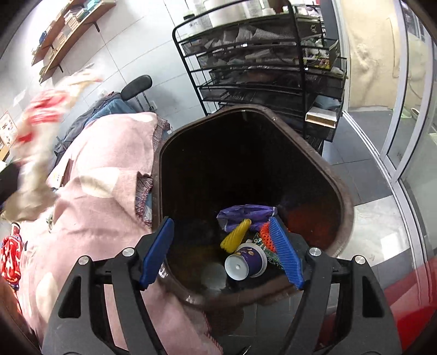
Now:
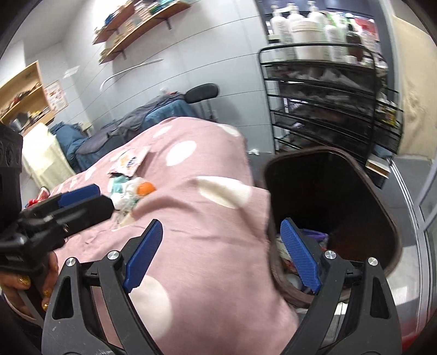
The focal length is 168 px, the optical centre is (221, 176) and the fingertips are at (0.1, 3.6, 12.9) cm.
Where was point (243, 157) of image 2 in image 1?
[149, 141]
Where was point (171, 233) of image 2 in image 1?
[61, 232]
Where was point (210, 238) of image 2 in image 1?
[80, 232]
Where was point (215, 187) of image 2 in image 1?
[91, 180]
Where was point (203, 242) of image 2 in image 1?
[75, 237]
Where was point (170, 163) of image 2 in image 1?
[80, 166]
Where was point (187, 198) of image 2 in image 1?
[71, 197]
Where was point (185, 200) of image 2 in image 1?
[69, 199]
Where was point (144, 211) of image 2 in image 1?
[57, 217]
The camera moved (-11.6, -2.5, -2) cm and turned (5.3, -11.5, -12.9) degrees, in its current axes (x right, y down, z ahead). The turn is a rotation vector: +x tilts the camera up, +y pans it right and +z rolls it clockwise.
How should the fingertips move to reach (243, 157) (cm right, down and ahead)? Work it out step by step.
Same point in image 1: (149, 141)
Lens distortion: too large to triangulate
Estimated depth ≈ 37.0 cm
Right of the camera = (x - centre x) · depth / focal length = (243 - 221) · 37.0 / 168 = 4.8 cm
Down from the camera = (y - centre y) · depth / focal length = (157 - 176) · 37.0 / 168 = -4.2 cm
Offset = (right, down, depth) - fingertips = (4.8, -4.2, 37.0) - (0.1, 3.6, 12.9) = (4.7, -7.8, 24.1) cm
Would closing now pinch that exact spot? no
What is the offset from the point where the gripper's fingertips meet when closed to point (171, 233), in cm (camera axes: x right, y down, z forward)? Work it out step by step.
Same point in image 1: (61, 232)
Lens distortion: too large to triangulate
Estimated depth ≈ 17.0 cm
Right of the camera ≈ -5.4 cm
Down from the camera ≈ 6.3 cm
Offset = (right, down, depth) - fingertips = (-5.4, 6.3, 17.0) - (0.1, 3.6, 12.9) = (-5.5, 2.7, 4.1) cm
Would closing now pinch that exact spot? no
